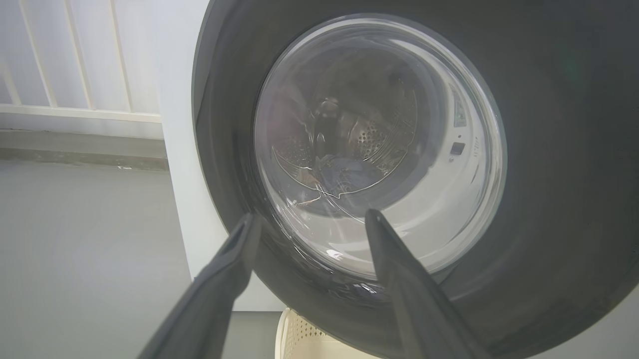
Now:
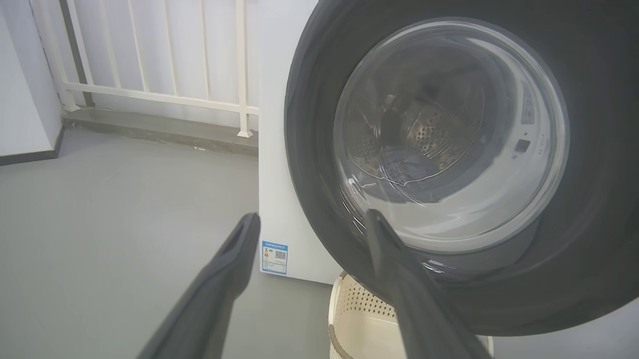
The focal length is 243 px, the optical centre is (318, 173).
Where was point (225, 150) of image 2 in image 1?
[156, 167]
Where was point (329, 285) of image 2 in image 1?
[279, 312]
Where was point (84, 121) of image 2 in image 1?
out of view
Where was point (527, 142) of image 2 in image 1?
[462, 145]
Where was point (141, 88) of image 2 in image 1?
[46, 103]
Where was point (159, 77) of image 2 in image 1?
[67, 89]
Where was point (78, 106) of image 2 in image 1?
out of view
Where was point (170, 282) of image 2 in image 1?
[84, 339]
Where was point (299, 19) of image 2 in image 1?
[200, 17]
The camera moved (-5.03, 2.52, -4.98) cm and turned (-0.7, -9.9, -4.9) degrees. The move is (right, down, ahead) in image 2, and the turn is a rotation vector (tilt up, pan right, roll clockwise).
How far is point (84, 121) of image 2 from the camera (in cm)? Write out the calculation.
Match in image 1: out of view, so can't triangulate
Estimated depth ≈ 122.3 cm
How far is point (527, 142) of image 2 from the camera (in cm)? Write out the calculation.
Match in image 1: (462, 145)
Lens distortion: small
Corrected for the turn = (462, 145) rotated by (0.7, 9.9, 4.9) degrees = (529, 154)
Shift in y = 154 - 142 = 12 px
Pixels from centre = 154 - 173 = -19 px
Depth = (focal length · move down - pixels from centre · move ahead) / shift = (243 · 2.52 - (-19) · (-4.98)) / 12 = (612.36 - 94.62) / 12 = 517.74 / 12 = 43.1 cm
